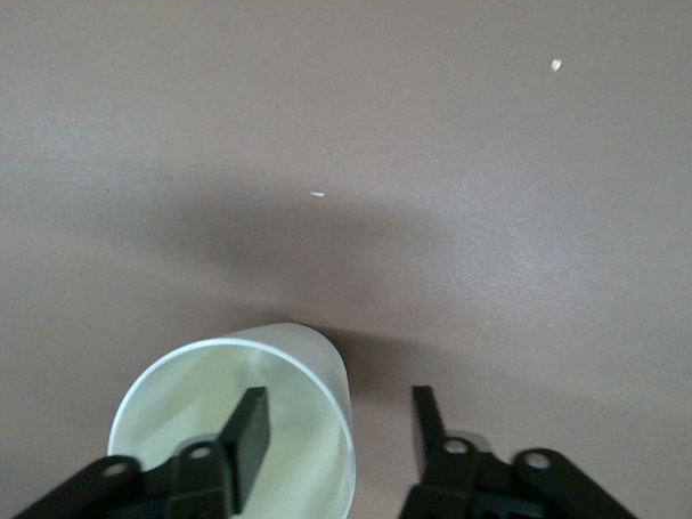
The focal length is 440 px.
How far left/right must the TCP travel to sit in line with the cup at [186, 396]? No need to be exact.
Looks like 0.06 meters left.
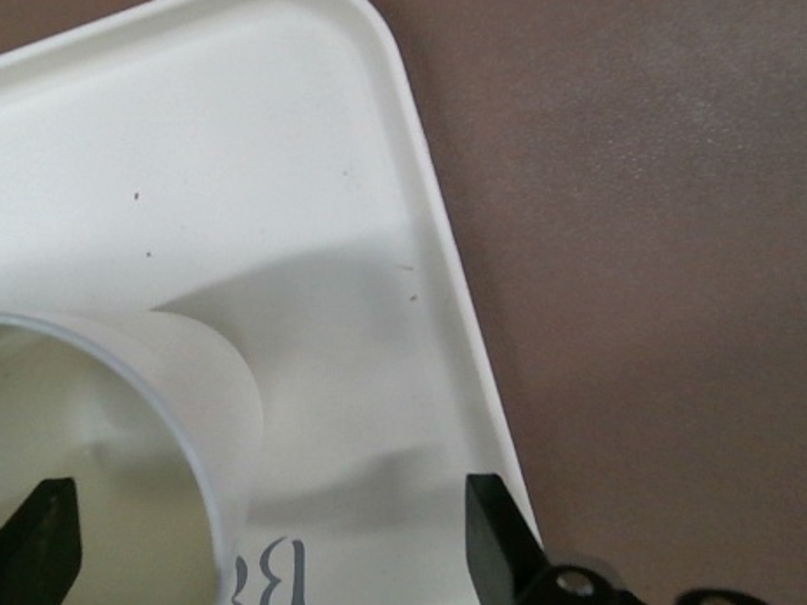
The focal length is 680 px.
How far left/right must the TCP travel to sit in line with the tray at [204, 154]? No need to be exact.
Looks like 0.02 meters left.
